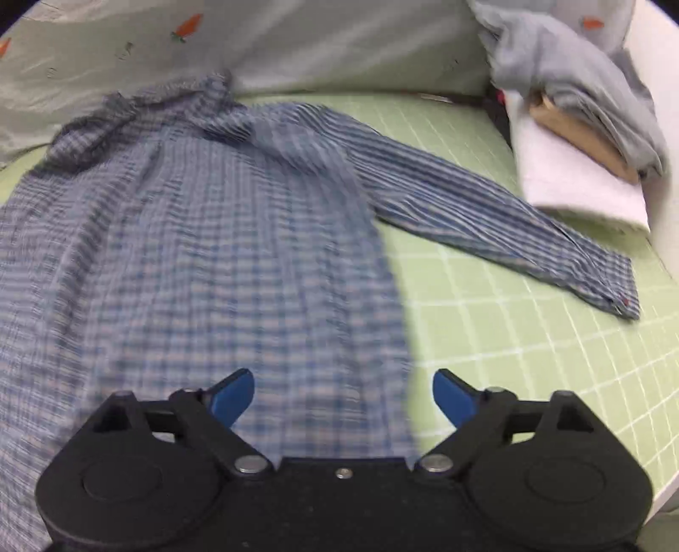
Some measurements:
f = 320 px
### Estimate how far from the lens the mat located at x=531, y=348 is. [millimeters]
213 millimeters

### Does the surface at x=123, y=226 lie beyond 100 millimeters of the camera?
yep

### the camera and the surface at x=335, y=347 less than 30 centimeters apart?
yep

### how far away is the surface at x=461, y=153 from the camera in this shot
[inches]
14.4 inches

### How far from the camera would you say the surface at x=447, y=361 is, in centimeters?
20.3 centimeters

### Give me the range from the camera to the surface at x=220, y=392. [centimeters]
9.6 centimeters

